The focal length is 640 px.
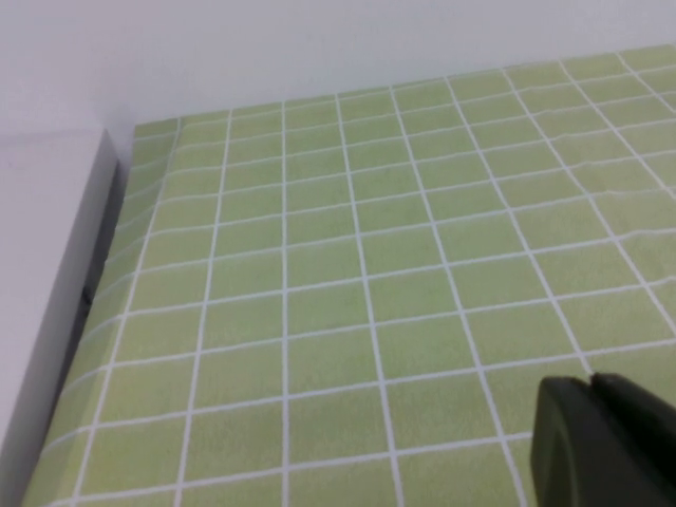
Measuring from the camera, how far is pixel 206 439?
12.47 inches

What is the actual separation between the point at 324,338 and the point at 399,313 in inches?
1.79

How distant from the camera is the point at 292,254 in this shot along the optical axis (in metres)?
0.426

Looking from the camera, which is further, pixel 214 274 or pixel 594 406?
pixel 214 274

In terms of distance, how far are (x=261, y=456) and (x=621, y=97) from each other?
414 millimetres

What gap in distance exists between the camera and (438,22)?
58.2cm

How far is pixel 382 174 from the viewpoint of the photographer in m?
0.488

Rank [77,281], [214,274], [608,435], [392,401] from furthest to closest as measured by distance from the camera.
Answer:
1. [77,281]
2. [214,274]
3. [392,401]
4. [608,435]

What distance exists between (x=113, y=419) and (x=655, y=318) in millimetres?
286

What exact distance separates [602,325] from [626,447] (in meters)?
0.271

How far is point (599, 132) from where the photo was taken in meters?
0.490

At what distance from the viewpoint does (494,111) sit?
0.541 m

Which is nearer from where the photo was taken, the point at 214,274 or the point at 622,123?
the point at 214,274

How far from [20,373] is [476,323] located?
0.262 metres

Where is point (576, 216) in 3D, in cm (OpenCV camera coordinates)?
(15.0, -2.8, 41.2)

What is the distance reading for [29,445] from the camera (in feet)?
1.176

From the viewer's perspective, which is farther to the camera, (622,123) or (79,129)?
(79,129)

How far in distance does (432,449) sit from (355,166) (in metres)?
0.264

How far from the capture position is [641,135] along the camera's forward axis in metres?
0.478

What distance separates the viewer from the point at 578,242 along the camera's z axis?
0.391 metres

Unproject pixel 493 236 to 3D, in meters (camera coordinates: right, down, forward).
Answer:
(0.097, -0.015, 0.408)

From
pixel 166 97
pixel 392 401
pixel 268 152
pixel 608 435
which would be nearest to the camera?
pixel 608 435

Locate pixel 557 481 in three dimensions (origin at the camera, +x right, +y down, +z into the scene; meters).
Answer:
(0.034, 0.035, 0.102)
